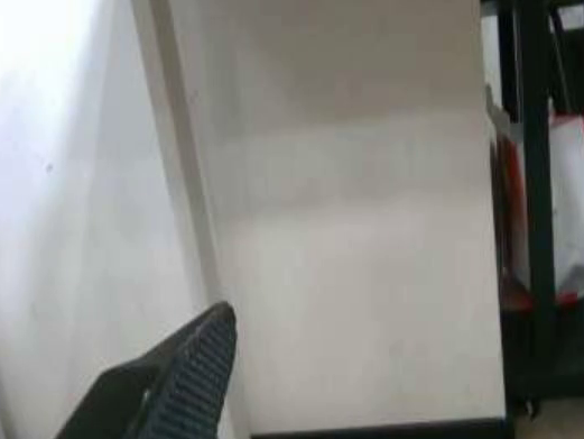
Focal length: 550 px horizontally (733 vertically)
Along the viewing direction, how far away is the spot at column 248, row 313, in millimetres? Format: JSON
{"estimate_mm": 948}

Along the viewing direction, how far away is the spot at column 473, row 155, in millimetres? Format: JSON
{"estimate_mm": 803}

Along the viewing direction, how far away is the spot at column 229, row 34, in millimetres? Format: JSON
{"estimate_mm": 876}

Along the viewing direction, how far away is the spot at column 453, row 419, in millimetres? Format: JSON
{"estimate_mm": 883}

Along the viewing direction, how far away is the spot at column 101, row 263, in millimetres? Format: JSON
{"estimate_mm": 1012}

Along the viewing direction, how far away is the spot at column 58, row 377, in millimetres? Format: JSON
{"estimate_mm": 1079}

